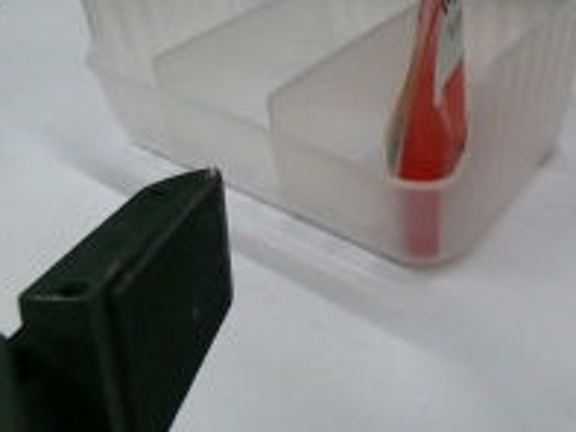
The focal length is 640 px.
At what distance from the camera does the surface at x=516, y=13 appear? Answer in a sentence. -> That's 29.8 cm.
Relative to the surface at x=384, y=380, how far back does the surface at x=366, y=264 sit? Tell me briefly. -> Approximately 4.4 cm.
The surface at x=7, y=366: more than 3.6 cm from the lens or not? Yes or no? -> Yes
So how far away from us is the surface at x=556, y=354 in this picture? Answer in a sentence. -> It's roughly 21.9 cm from the lens.
